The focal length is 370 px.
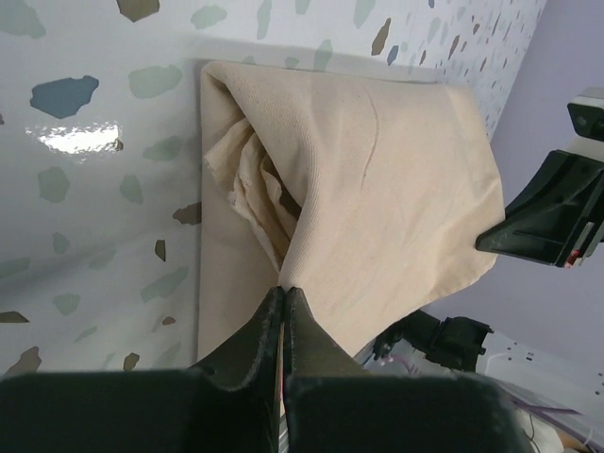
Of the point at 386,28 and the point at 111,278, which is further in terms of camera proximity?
the point at 386,28

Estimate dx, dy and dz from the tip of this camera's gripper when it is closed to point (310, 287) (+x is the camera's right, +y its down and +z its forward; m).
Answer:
(0.009, 0.002, 0.022)

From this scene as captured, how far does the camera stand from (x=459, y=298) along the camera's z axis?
923 mm

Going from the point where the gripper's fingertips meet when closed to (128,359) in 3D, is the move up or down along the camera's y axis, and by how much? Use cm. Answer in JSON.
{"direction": "down", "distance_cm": 3.8}

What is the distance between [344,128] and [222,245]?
3.09 inches

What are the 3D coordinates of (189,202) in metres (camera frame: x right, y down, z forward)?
(-0.053, -0.012, 0.165)

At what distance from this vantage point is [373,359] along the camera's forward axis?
0.641m

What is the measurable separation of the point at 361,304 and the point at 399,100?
12.7 cm

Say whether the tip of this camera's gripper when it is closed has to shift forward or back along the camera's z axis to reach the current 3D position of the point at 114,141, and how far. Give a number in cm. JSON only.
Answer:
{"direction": "back", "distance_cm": 2.2}

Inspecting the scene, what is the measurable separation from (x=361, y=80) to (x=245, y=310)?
0.449ft

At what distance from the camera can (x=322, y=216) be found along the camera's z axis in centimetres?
15.2

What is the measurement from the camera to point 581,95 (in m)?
0.333

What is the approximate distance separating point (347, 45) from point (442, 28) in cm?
15.1

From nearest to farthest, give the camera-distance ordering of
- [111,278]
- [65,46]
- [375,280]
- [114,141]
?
[65,46] → [114,141] → [111,278] → [375,280]

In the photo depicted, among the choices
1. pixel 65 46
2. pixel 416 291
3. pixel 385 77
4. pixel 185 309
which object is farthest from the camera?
pixel 416 291

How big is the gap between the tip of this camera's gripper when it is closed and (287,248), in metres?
0.023

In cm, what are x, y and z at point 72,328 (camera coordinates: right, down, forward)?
(-9.3, 3.9, 14.3)

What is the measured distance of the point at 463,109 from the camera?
0.296 m

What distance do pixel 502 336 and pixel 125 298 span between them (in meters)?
0.616

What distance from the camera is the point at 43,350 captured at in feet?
0.451

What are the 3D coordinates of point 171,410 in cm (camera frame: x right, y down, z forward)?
(-1.2, 1.5, 3.1)

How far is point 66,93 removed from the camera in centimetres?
10.9

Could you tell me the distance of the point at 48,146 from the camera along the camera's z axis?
4.36 inches

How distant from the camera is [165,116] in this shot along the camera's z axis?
0.138 meters

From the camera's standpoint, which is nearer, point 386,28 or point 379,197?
point 379,197

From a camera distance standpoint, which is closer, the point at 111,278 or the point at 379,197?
the point at 111,278
